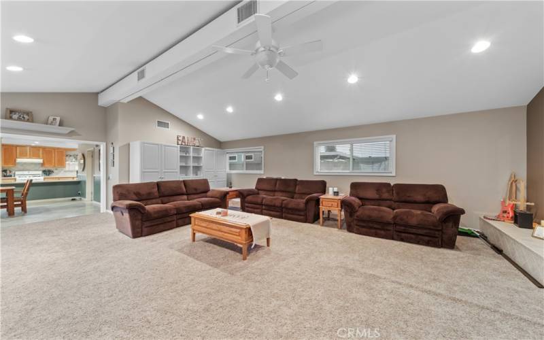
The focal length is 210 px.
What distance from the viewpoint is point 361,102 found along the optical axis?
4449 mm

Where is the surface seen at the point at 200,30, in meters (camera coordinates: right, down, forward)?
(-1.05, -2.07, 3.11)

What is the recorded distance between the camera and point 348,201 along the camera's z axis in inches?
158

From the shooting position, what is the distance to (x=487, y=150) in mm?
3986

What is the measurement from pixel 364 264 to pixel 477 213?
121 inches

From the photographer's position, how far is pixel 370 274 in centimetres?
248

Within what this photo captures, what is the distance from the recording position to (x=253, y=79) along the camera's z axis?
4.34 m

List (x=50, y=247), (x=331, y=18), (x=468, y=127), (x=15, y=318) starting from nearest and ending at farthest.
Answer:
(x=15, y=318), (x=331, y=18), (x=50, y=247), (x=468, y=127)

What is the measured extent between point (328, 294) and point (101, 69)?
18.1 feet

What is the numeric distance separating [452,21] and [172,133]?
22.7ft

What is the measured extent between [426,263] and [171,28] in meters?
4.79

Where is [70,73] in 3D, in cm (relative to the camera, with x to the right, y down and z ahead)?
(-390, -187, 407)

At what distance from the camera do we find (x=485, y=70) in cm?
315

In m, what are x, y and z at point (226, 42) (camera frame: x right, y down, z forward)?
(-0.63, -1.78, 2.94)

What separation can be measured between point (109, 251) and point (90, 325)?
1763 mm

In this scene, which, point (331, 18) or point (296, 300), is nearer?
point (296, 300)

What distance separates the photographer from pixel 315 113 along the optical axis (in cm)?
519

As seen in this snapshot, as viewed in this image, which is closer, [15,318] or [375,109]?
[15,318]

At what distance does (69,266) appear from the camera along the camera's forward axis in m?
2.67

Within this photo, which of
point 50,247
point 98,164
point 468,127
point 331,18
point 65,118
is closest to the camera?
point 331,18

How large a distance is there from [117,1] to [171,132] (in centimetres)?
478

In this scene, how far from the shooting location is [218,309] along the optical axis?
1857 millimetres

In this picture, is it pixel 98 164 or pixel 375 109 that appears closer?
pixel 375 109
